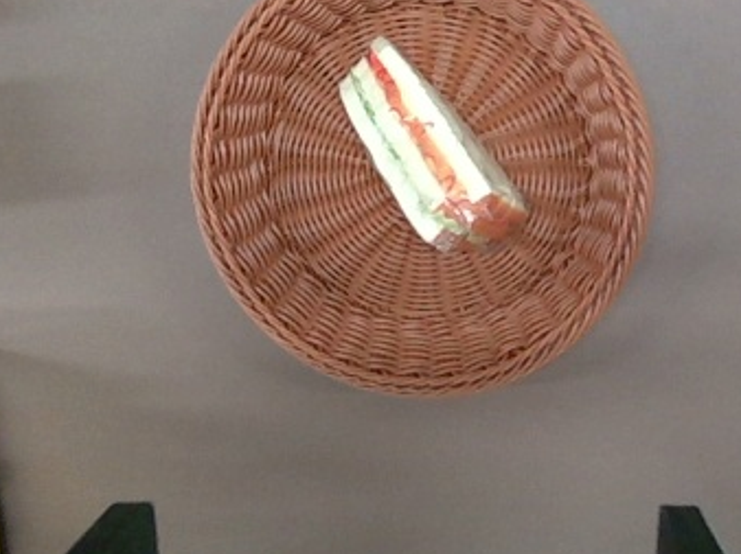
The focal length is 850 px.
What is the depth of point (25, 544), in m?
0.664
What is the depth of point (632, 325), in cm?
60.9
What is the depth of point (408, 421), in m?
0.630
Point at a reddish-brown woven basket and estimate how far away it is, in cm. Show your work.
Position in the image: (312, 244)
Edge pixels: (194, 165), (652, 165)
Span in pixels = 652 - 194 = 458 px
Physical span ≈ 28.9 cm
Distance = focal length · physical span / span in pixels = 850 · 28.9 / 458 = 53.6 cm
